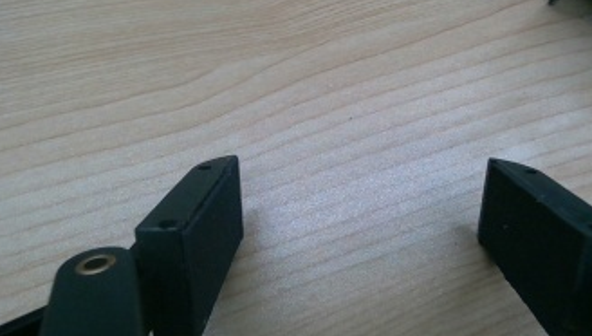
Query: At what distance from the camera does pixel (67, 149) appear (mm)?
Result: 125 mm
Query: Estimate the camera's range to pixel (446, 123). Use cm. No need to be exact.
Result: 12 cm
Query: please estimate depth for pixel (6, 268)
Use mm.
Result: 108 mm
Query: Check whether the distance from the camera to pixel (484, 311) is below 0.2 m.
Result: yep
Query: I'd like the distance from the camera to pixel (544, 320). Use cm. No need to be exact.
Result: 7 cm
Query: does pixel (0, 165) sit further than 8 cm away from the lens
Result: yep
